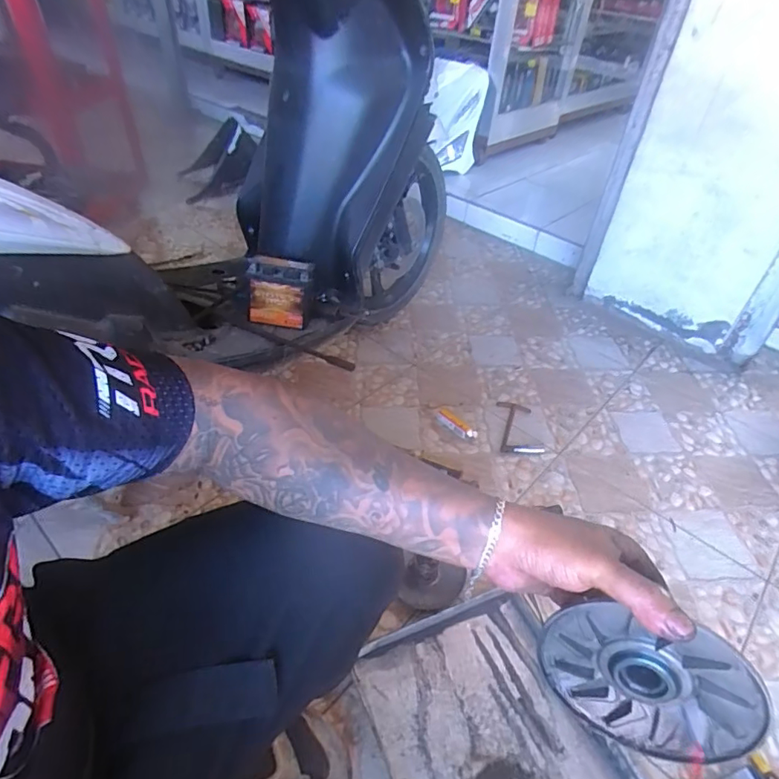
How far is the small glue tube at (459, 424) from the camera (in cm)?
109.8
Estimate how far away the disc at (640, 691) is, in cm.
34.2
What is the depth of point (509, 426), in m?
1.11
